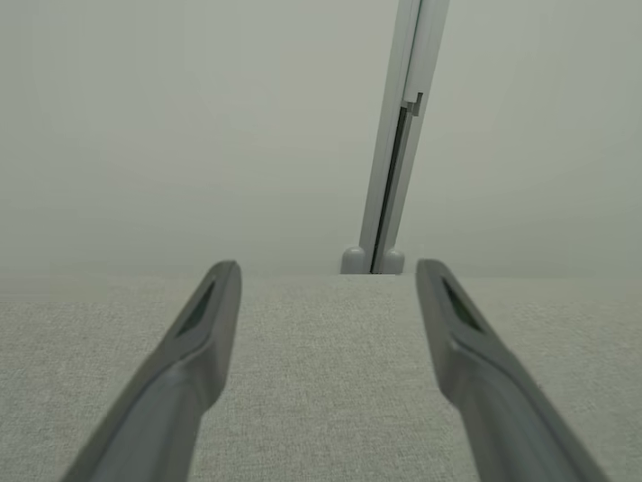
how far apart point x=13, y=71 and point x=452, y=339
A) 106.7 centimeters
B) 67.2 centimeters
B) 67.2 centimeters
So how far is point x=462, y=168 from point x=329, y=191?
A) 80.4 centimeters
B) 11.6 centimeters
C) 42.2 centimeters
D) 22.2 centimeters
D) 22.2 centimeters
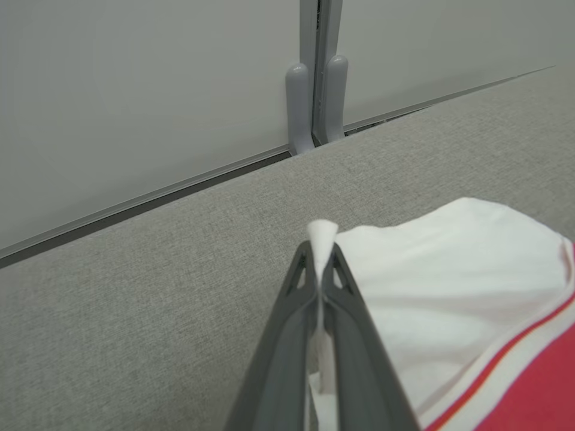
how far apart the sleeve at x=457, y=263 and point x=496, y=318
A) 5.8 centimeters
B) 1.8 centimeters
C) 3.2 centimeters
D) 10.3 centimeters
C) 3.2 centimeters
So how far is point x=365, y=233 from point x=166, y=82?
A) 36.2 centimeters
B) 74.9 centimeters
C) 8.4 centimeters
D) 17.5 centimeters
A) 36.2 centimeters
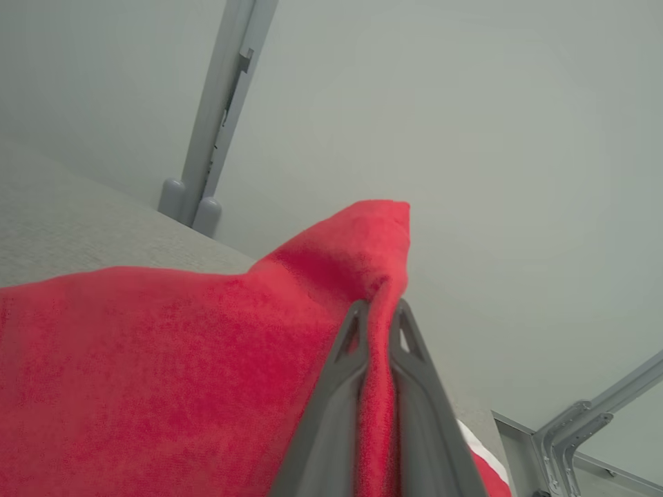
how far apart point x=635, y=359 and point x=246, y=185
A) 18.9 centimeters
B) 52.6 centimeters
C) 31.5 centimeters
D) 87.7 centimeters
D) 87.7 centimeters
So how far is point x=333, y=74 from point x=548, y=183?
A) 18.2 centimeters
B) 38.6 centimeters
B) 38.6 centimeters
